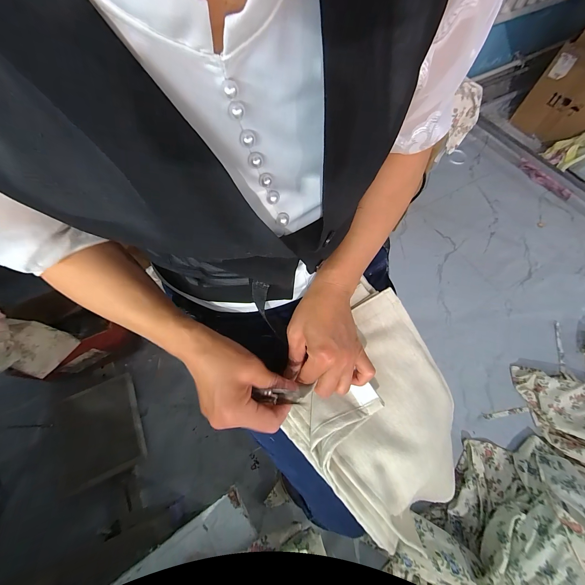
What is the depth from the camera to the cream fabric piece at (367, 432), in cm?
34.1
